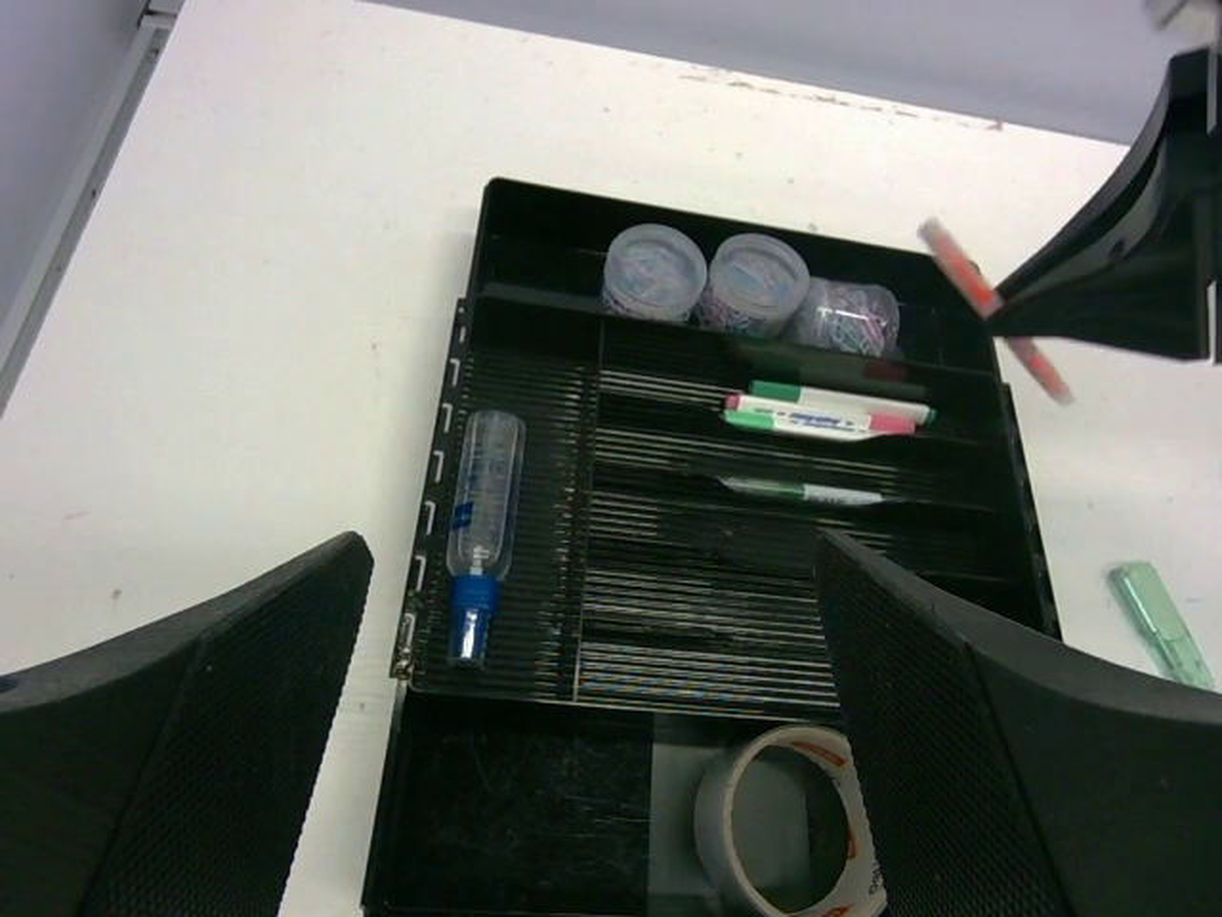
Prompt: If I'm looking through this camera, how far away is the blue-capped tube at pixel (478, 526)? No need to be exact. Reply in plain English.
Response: Measured from the camera, the blue-capped tube at pixel (478, 526) is 37 centimetres away.

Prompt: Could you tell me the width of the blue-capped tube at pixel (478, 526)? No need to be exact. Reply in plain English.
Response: The blue-capped tube at pixel (478, 526) has a width of 3 centimetres.

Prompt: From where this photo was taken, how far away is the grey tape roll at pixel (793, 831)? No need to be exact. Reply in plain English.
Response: The z-distance from the camera to the grey tape roll at pixel (793, 831) is 36 centimetres.

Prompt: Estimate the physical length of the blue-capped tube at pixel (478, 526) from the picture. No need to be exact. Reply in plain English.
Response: The longest visible dimension of the blue-capped tube at pixel (478, 526) is 13 centimetres.

